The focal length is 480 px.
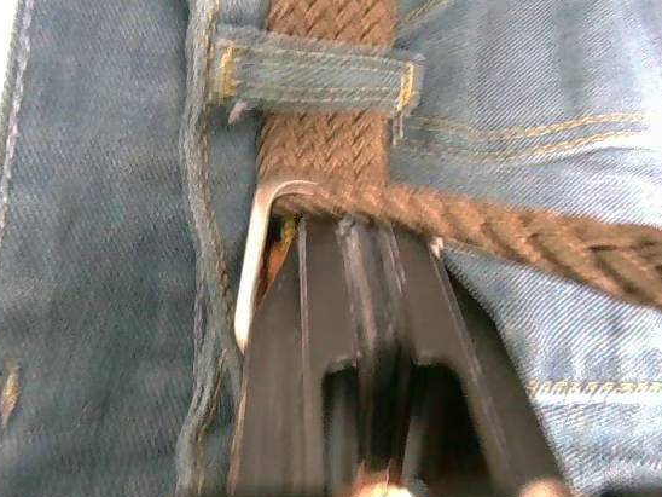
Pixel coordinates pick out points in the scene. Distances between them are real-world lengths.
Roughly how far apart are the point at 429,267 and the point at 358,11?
65mm

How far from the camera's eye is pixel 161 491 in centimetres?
8.6

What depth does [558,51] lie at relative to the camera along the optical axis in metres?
0.147

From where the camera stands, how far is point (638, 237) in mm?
62

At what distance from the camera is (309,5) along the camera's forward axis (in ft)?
0.334

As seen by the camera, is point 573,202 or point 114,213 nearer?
point 114,213

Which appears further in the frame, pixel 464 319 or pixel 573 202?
pixel 573 202

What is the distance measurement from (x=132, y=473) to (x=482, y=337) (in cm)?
6.6

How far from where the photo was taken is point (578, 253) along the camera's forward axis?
0.210 feet

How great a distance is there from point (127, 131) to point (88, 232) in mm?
23

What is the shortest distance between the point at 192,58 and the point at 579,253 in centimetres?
8.2

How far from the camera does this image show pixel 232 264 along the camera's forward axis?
0.315 feet

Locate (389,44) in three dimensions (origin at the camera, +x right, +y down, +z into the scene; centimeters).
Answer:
(1.3, -4.5, 10.5)

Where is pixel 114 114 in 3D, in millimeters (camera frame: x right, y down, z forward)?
(-45, -28, 99)

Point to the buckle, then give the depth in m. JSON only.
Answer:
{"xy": [259, 255], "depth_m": 0.093}

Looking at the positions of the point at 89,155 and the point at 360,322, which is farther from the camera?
the point at 89,155

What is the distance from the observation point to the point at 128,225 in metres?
0.093

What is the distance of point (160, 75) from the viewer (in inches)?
3.99
